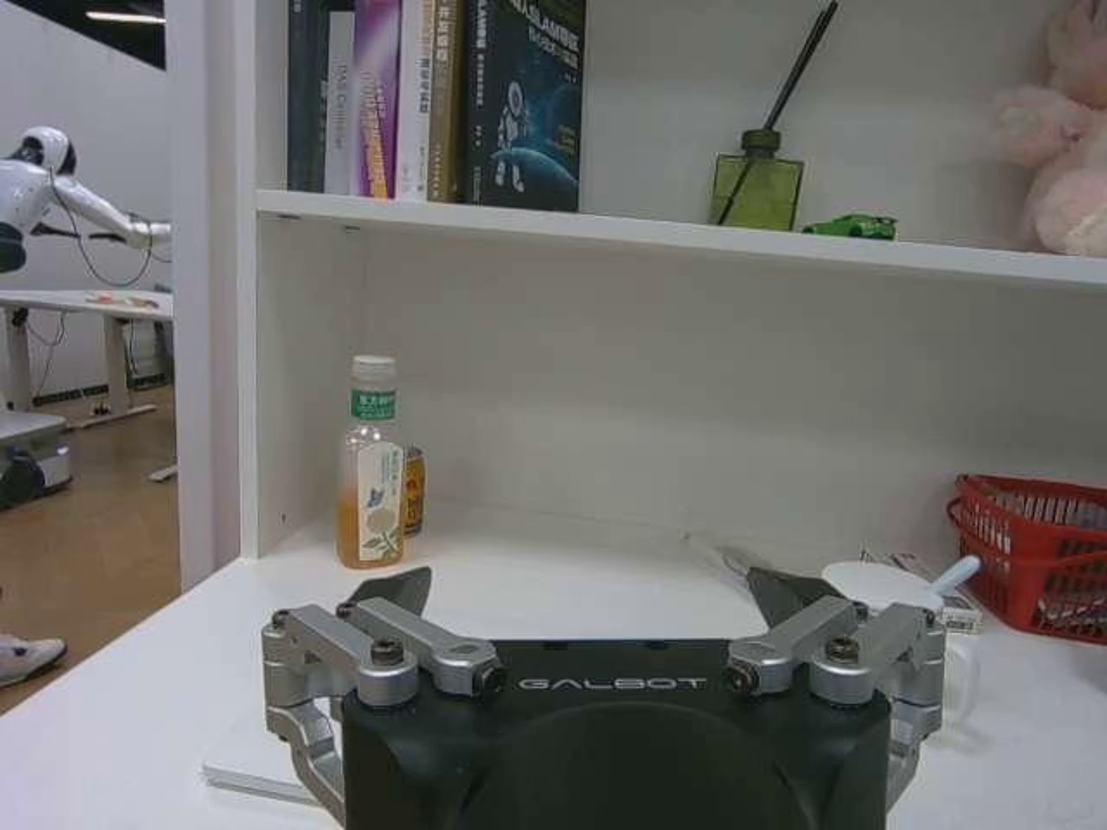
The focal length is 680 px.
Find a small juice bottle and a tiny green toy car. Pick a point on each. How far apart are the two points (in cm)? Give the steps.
Small juice bottle: pixel (371, 466), depth ≈ 63.9 cm
Tiny green toy car: pixel (858, 225), depth ≈ 50.1 cm
Gap in the image plane ≈ 43.8 cm
Depth gap = 63.9 − 50.1 = 13.8 cm
Total distance = √(gap in the image plane² + depth gap²) = √(43.8² + 13.8²) = 45.9 cm
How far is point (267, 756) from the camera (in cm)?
38.9
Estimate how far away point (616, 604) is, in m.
0.643
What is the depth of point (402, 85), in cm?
61.4
